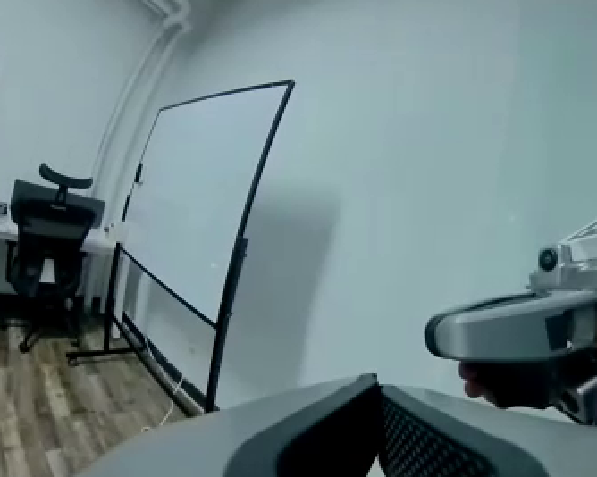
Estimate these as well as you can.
The distance from the camera to the spot at pixel x=260, y=295 is 1.39 m.
Between the spot at pixel x=496, y=399 and the spot at pixel x=519, y=143, the lens is nearest to the spot at pixel x=496, y=399.
Measured from the camera, the spot at pixel x=190, y=66 is 2.64 m away.
Seen from the camera, the spot at pixel x=578, y=277 lies at a depth of 0.11 m.
From where the picture was taken, the spot at pixel x=224, y=299 is about 0.91 m away.
The spot at pixel x=353, y=38 sits 1.35 m from the camera.
